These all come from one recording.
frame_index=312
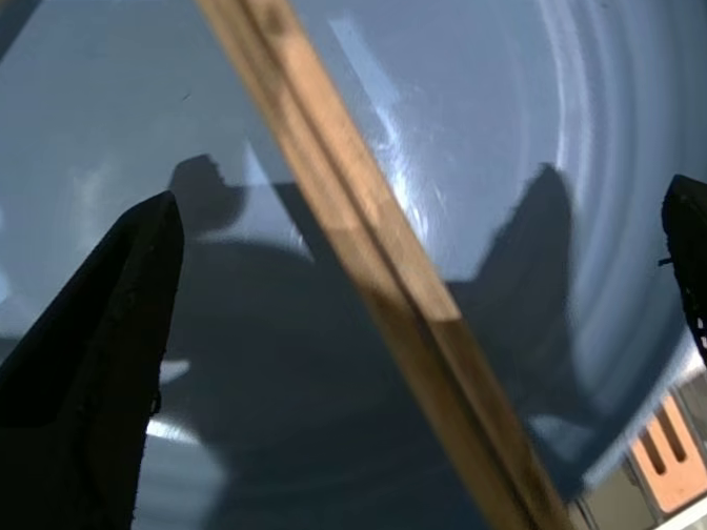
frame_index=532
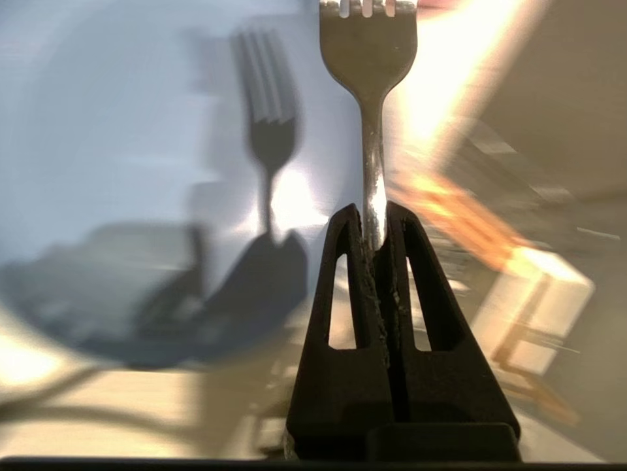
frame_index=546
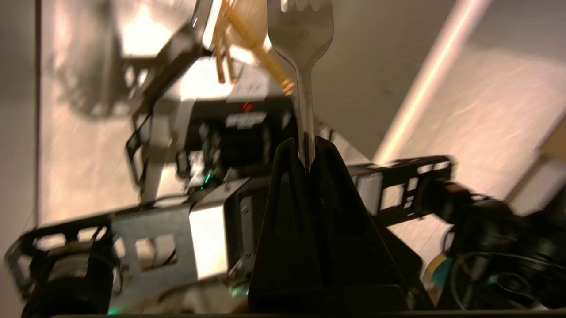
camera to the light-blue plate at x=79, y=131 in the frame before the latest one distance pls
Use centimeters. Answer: approximately 20.8 centimetres
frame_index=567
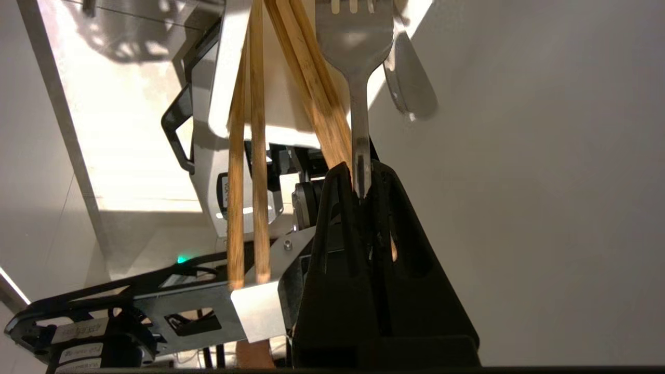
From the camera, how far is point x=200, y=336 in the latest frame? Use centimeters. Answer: approximately 42.2 centimetres
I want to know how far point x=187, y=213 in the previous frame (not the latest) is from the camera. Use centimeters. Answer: approximately 43.3 centimetres
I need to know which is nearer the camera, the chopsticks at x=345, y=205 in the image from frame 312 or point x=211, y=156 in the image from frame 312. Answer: the chopsticks at x=345, y=205 in the image from frame 312
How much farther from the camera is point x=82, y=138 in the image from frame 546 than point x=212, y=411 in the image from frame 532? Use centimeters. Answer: 64.3 centimetres
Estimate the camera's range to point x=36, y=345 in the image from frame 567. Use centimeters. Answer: approximately 36.2 centimetres
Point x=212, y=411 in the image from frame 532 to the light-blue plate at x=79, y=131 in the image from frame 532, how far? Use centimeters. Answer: approximately 15.2 centimetres
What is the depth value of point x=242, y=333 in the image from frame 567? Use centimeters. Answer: approximately 42.9 centimetres
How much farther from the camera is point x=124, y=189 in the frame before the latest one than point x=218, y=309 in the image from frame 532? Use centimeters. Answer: 77.5 centimetres
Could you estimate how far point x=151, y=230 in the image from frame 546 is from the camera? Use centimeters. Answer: approximately 42.8 centimetres
